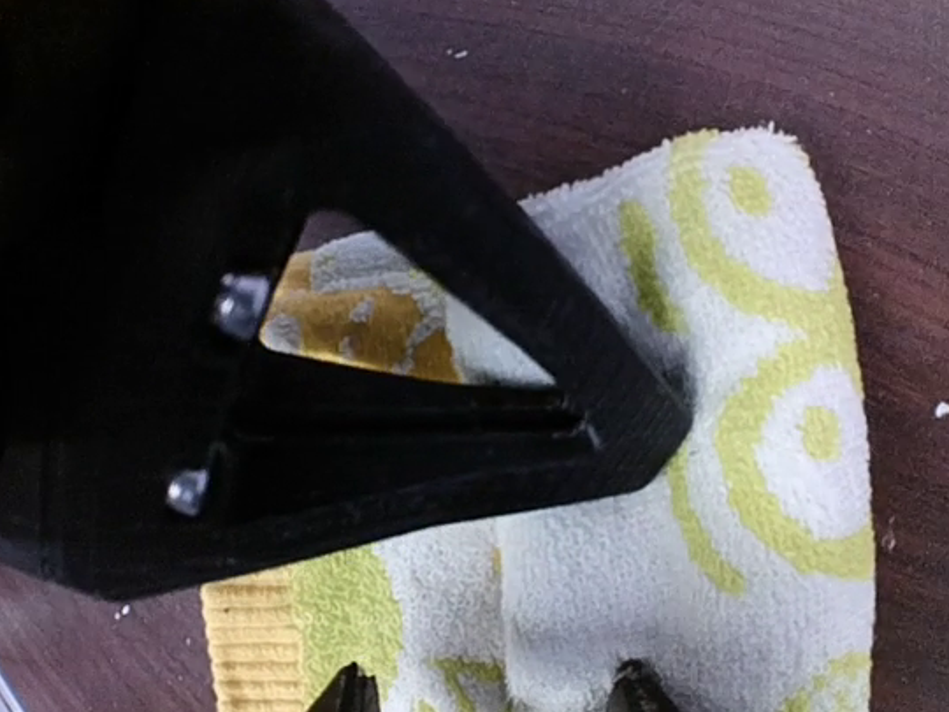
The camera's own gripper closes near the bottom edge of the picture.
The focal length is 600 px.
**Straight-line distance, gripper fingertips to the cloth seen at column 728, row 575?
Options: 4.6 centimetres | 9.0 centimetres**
4.6 centimetres

